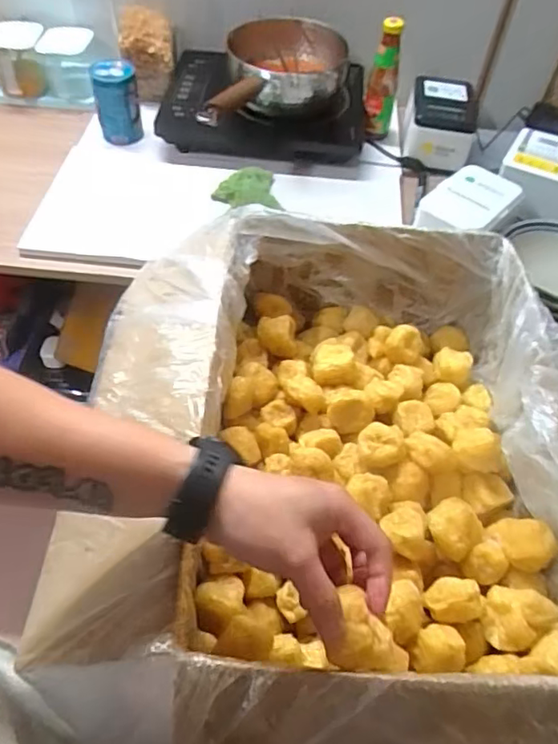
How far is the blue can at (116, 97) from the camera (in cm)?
94.2
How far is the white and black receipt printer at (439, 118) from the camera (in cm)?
98.9
